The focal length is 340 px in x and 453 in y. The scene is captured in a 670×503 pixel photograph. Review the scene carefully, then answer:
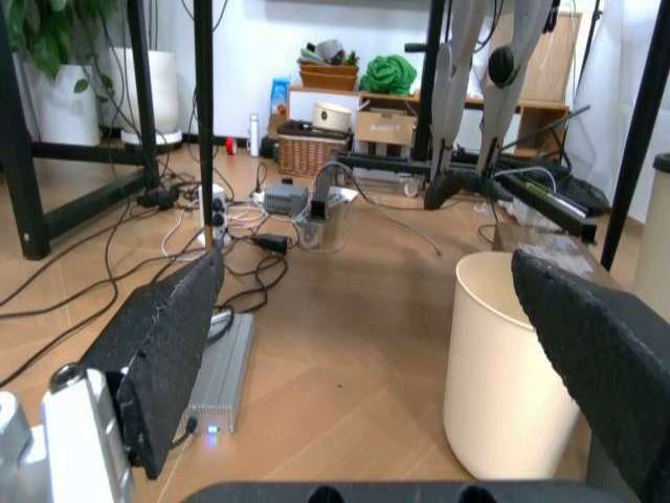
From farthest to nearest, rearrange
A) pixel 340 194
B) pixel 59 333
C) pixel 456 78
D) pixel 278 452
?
pixel 340 194 > pixel 456 78 > pixel 59 333 > pixel 278 452

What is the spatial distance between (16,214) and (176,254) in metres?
0.46

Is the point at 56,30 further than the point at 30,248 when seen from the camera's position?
Yes

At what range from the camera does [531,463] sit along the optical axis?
0.51 metres

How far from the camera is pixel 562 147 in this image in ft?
7.07

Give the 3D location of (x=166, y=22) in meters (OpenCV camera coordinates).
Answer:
(-1.229, -1.279, 2.483)

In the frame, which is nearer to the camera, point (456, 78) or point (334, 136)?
point (456, 78)

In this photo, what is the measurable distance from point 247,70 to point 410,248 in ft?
5.99

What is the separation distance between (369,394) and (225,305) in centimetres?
44.8

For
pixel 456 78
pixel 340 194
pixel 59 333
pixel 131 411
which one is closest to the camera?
pixel 131 411

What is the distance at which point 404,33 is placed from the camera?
7.818 ft

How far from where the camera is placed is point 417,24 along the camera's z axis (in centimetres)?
236.1

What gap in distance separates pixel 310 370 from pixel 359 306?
0.28m

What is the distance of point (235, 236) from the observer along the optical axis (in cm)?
134.2

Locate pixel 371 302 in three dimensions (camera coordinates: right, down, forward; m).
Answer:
(0.118, 0.113, 1.022)

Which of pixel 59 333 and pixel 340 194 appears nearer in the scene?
pixel 59 333

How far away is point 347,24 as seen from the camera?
2400 millimetres

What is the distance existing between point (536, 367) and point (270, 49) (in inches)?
98.07

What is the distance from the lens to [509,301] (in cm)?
64.4

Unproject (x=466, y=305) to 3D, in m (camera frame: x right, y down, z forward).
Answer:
(0.208, 0.062, 0.521)

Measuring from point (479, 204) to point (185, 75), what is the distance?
223.1 centimetres

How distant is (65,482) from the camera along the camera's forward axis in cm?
5.6

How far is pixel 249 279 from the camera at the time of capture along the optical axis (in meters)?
1.08
